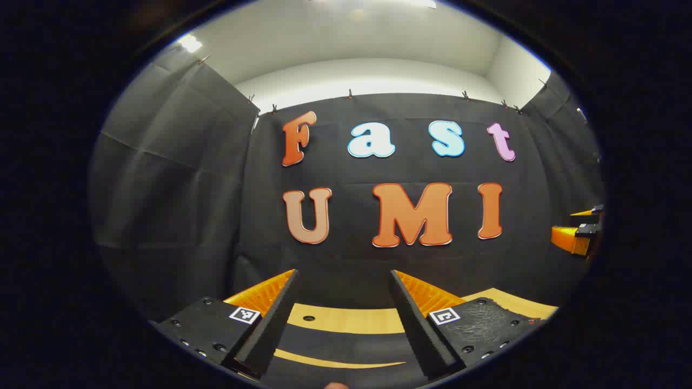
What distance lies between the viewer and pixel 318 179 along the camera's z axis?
3.210ft

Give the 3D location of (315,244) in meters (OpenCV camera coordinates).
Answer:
(-0.166, 0.288, 0.907)

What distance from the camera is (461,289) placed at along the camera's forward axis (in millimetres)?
659

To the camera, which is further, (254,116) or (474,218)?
(254,116)

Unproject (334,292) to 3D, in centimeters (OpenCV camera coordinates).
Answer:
(-6.3, 59.4, 83.3)

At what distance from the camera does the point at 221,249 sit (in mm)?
756

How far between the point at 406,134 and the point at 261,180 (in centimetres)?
96.9

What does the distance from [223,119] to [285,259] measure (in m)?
1.159

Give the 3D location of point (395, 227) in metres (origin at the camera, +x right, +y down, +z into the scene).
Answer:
(0.244, 0.166, 0.821)

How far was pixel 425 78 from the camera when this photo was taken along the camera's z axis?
101.3 centimetres

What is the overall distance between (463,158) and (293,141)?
1.065 metres

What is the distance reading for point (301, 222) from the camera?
3.115ft

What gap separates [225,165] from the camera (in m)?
0.901

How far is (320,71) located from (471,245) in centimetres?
197.4

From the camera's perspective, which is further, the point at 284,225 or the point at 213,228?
the point at 284,225

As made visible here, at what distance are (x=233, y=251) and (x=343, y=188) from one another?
822 millimetres

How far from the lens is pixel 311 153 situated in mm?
1025

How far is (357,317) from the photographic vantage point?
0.640 meters

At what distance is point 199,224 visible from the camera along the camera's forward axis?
0.658 meters

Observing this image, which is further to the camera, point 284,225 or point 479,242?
point 284,225

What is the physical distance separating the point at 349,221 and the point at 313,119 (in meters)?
0.817
